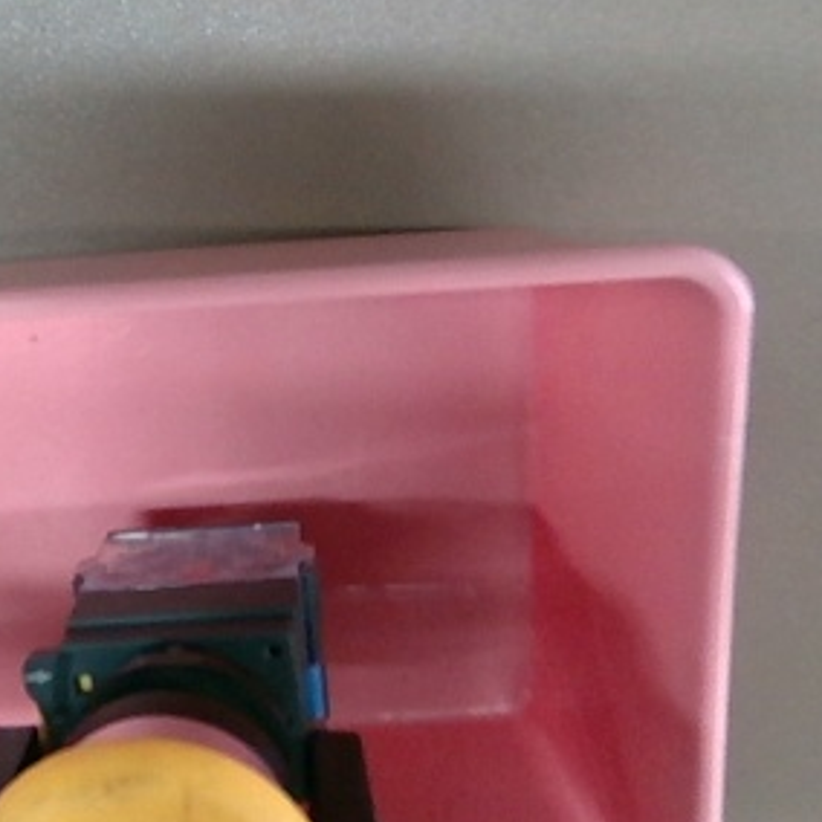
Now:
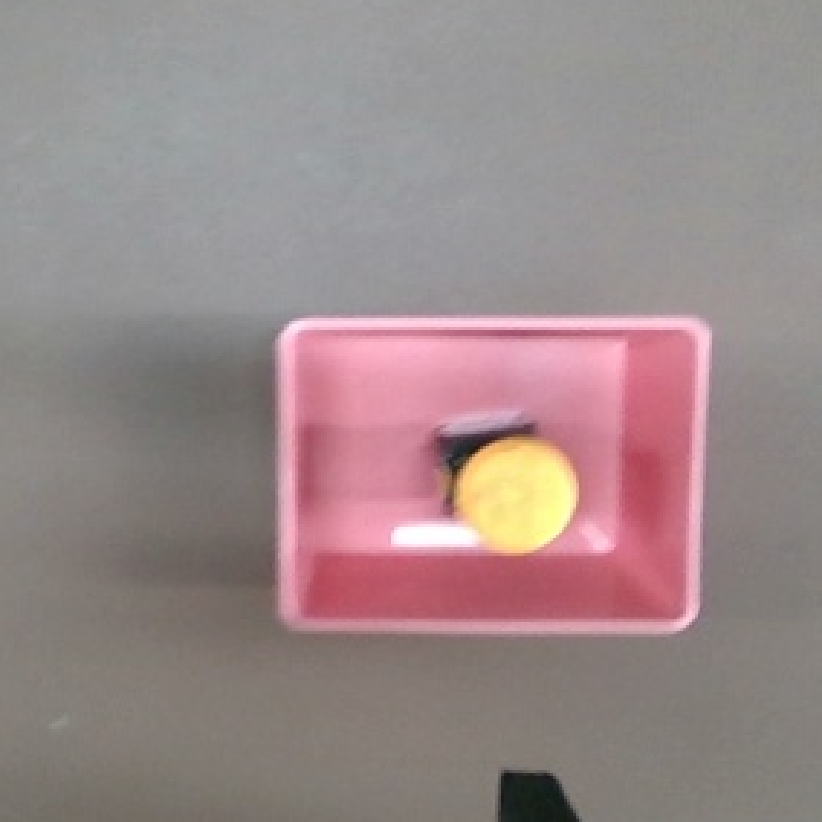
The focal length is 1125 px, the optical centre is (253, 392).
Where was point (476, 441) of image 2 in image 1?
[198, 553]
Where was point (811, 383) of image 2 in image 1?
out of view
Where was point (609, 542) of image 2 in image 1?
[520, 707]
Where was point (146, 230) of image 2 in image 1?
out of view
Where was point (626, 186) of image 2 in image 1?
out of view
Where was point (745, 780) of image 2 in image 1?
out of view
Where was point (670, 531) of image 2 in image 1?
[660, 794]
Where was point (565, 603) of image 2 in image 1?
out of view
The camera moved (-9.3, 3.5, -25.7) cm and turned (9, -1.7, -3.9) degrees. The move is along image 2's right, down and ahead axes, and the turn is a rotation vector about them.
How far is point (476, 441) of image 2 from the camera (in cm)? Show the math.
In image 1: (198, 553)
Lens distortion: small
Without the rotation = (198, 553) rotated by (-9, 1.7, 3.9) degrees = (213, 735)
Disparity in y = 735 - 441 = 294 px
Pixels from centre = 735 - 392 = 343 px
Depth = (focal length × move down - pixels from centre × move ahead) / disparity = (1125 × 3.5 - 343 × (-25.7)) / 294 = (3937.5 - (-8815.1)) / 294 = 12752.6 / 294 = 43.4 cm
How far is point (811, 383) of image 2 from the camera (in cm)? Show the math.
In image 1: out of view, so can't triangulate
Depth ≈ 44.6 cm
